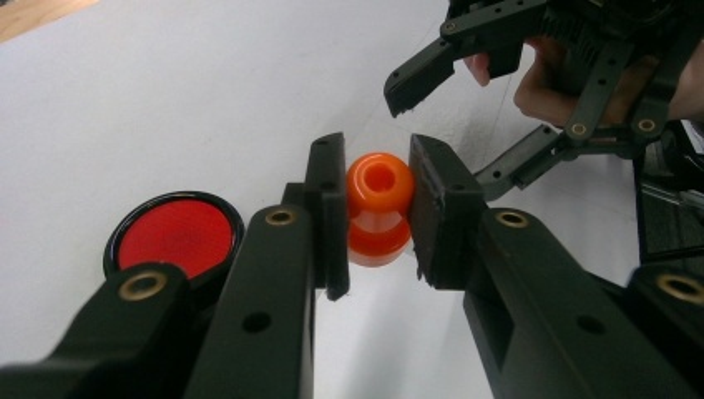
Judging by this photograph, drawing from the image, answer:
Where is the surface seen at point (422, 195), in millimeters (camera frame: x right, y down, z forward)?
(19, -1, 98)

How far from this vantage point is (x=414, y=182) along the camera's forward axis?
106mm

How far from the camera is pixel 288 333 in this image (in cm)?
5.1

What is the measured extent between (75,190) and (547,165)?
254mm

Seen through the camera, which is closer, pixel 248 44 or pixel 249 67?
pixel 249 67

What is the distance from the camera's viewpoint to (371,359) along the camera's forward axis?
17.1cm

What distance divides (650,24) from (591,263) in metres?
0.135

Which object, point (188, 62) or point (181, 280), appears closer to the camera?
point (181, 280)

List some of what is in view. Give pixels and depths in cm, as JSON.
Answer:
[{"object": "orange stamp", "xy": [379, 206], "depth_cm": 10.3}]

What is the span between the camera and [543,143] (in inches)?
5.63

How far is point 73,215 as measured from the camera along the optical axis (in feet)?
0.664

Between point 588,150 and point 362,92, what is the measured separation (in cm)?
18.9

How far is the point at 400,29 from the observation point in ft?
1.215

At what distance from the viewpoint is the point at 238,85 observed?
0.288m

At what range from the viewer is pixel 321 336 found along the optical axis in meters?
0.176

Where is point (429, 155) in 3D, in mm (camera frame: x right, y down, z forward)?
(21, -12, 100)

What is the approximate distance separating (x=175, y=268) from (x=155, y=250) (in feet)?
0.452

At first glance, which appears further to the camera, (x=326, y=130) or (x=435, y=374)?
(x=326, y=130)
